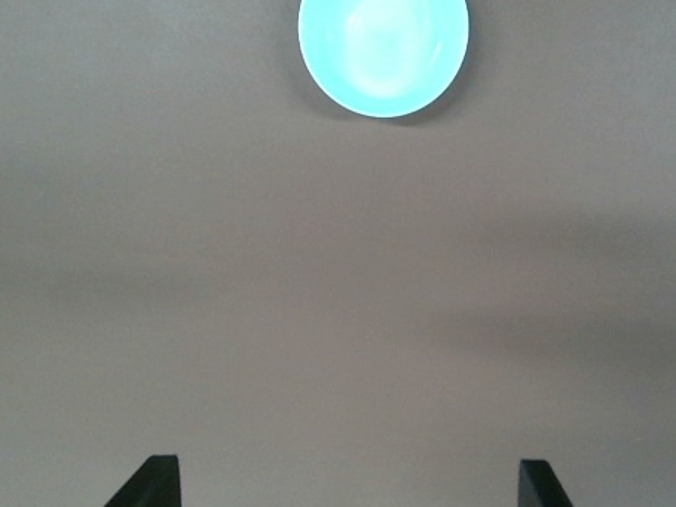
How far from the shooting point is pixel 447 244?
477 millimetres

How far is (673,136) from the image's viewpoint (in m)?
0.43

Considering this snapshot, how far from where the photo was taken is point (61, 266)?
0.53 m

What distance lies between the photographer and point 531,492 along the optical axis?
0.420 feet

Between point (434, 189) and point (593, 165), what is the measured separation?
0.13 metres

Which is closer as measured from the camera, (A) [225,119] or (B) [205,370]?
(A) [225,119]

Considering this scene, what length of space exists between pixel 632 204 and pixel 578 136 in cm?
7.3

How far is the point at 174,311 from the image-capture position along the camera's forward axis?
52.3 centimetres

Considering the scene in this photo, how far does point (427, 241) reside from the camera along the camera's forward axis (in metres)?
0.48

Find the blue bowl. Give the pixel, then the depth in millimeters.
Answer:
(384, 27), 441 millimeters

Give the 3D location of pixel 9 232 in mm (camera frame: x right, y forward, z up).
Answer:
(-282, 524, 18)

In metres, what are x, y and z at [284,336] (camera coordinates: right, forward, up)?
(-0.046, 0.516, -0.074)

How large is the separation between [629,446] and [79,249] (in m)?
0.52

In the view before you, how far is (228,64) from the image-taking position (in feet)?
1.52

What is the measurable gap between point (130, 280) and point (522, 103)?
1.195 feet

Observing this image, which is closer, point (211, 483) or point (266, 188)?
point (266, 188)

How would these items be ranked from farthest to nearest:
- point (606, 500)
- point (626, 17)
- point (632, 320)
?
point (606, 500) > point (632, 320) > point (626, 17)

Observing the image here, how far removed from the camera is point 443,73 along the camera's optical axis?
1.390 feet
